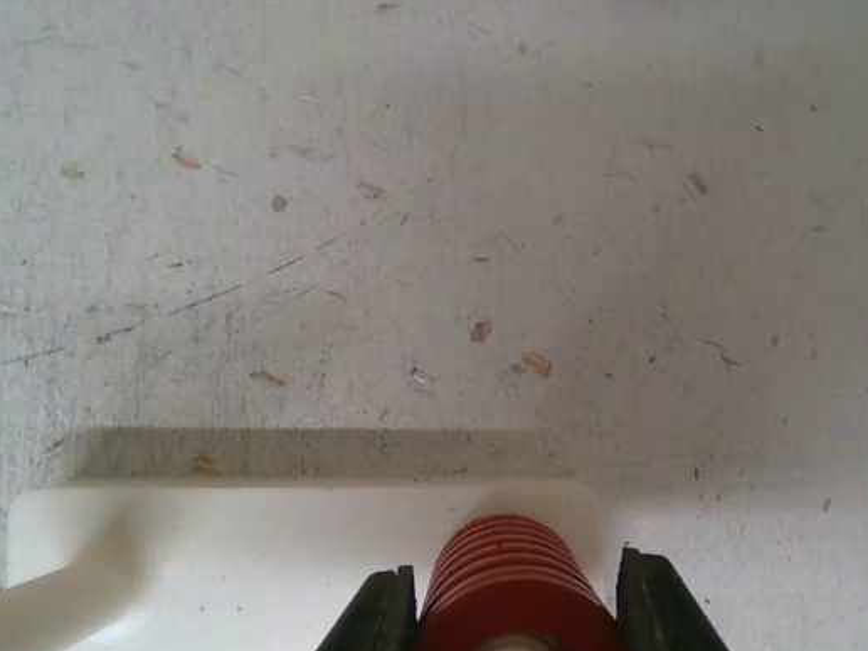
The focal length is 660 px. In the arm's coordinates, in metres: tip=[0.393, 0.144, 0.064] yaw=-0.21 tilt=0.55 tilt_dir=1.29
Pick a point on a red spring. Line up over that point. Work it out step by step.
Red spring: at (510, 576)
Going straight down, the gripper lands at: (509, 596)
Gap right in the image ≈ 0.000 m
Gap up in the image ≈ 0.004 m
Image right, in the arm's axes = (cos(yaw), sin(yaw)) = (cos(-0.21), sin(-0.21)) = (0.978, -0.208)
Image up, in the arm's axes = (-sin(yaw), cos(yaw)) = (0.208, 0.978)
Move = gap right × image right + gap up × image up = 0.000 × (0.978, -0.208) + 0.004 × (0.208, 0.978) = (0.001, 0.004) m
New position = tip + move = (0.393, 0.144) + (0.001, 0.004) = (0.394, 0.148) m
Distance to move = √(0.001² + 0.004²) = 0.004 m
Lined up before the move (within 0.02 m)? 0.004 < 0.02, so yes
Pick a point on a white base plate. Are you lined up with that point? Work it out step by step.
White base plate: at (259, 566)
Going straight down, the gripper lands at: (509, 596)
Gap right in the image ≈ -0.054 m
Gap up in the image ≈ -0.006 m (as if seen from straight overhead; perspective puts the point's pixel above the landing spot)
Image right, in the arm's axes = (cos(yaw), sin(yaw)) = (cos(-0.21), sin(-0.21)) = (0.978, -0.208)
Image up, in the arm's axes = (-sin(yaw), cos(yaw)) = (0.208, 0.978)
Move = gap right × image right + gap up × image up = -0.054 × (0.978, -0.208) + (-0.006) × (0.208, 0.978) = (-0.054, 0.005) m
New position = tip + move = (0.393, 0.144) + (-0.054, 0.005) = (0.339, 0.149) m
Distance to move = √((-0.054)² + 0.005²) = 0.054 m
Lined up (within 0.02 m)? 0.054 ≥ 0.02, so no
